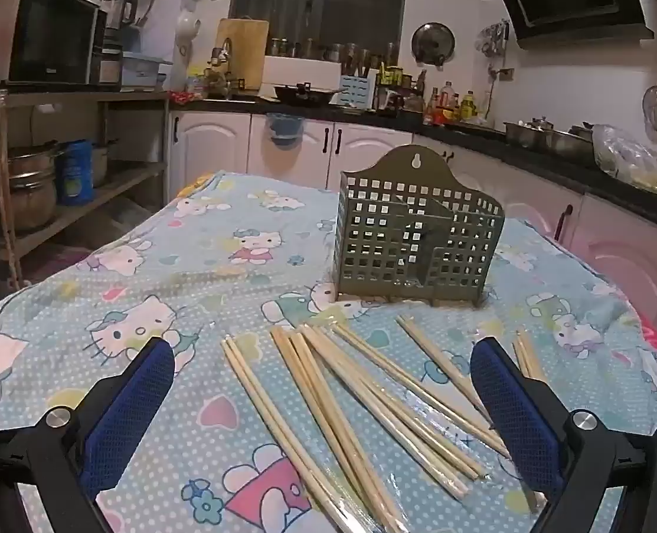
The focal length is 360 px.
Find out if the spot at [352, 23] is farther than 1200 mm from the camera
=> Yes
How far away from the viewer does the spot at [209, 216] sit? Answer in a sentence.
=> Relative to the camera, the spot at [209, 216] sits at a depth of 550 mm.
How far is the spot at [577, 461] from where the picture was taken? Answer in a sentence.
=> From the viewpoint of this photo, the spot at [577, 461] is 51 mm away.
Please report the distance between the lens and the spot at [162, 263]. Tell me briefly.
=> The depth of the spot at [162, 263] is 385 mm.
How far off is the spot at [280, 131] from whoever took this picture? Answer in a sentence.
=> In this image, the depth of the spot at [280, 131] is roughly 1621 mm.
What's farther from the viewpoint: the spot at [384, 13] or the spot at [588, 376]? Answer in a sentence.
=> Given the spot at [384, 13] and the spot at [588, 376], the farther one from the lens is the spot at [384, 13].
